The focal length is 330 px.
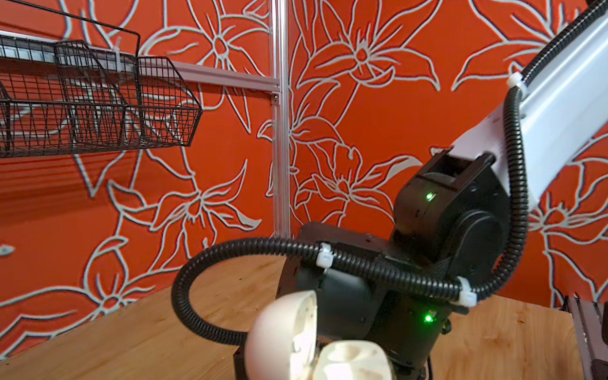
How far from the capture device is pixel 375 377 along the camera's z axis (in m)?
0.07

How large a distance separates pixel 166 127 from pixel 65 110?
146 mm

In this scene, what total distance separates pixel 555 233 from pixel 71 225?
880mm

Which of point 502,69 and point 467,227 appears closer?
point 467,227

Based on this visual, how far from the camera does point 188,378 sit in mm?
439

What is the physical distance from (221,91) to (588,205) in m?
0.80

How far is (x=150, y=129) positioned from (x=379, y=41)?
1.674ft

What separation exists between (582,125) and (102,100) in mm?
650

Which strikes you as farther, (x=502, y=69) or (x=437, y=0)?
(x=437, y=0)

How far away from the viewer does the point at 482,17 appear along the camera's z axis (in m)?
0.63

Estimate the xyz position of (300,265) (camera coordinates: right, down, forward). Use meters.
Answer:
(-0.001, 0.044, 0.204)

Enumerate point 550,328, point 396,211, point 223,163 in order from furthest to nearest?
point 223,163 → point 550,328 → point 396,211

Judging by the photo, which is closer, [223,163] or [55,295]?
[55,295]

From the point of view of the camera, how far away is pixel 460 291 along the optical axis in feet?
0.61

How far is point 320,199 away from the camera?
0.92 meters

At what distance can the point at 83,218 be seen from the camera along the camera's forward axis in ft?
1.96

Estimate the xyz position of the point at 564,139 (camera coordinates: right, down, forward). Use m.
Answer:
(0.183, -0.033, 0.210)

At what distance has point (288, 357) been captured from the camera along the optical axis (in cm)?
7.2

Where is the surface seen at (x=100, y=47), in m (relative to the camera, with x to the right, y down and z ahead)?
(-0.315, -0.206, 0.585)

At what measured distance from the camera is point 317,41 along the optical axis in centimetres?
85.5

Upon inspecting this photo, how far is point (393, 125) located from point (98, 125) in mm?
568

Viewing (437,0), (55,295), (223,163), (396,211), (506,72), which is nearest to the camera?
(396,211)

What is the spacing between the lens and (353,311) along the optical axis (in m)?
0.20
